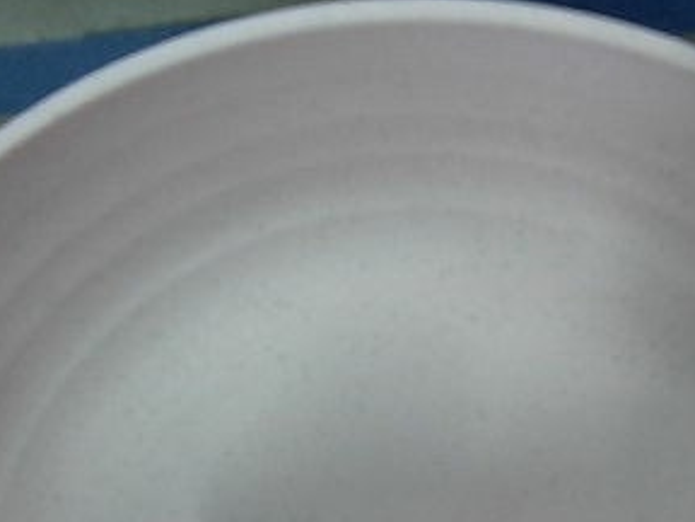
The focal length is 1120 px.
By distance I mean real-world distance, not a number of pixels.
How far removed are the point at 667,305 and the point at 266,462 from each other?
0.217 ft

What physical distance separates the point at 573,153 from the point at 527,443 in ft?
0.149

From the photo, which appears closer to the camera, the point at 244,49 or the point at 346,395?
the point at 244,49

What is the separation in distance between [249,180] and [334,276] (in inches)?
0.76

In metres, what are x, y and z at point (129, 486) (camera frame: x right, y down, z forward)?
(-0.034, 0.036, 0.176)

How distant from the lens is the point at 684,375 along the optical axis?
167 millimetres

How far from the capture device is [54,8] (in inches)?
6.78

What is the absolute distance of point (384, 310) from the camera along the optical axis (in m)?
0.170

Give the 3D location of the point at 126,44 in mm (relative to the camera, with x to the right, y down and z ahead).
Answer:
(-33, -32, 172)

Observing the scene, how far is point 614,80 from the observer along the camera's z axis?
0.148 meters

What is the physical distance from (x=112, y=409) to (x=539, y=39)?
8.5cm

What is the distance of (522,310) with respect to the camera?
168 millimetres

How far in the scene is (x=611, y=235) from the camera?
0.163 meters

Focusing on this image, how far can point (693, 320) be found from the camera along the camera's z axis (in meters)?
0.165

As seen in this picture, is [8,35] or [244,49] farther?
[8,35]

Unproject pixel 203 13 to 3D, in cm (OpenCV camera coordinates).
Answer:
(-2.1, -3.6, 17.0)

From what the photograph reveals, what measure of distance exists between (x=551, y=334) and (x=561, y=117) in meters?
0.034

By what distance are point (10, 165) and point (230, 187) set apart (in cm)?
3.0

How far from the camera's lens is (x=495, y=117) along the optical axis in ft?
0.512

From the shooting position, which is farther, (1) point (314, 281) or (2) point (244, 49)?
(1) point (314, 281)

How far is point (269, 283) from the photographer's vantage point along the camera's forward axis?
0.559ft
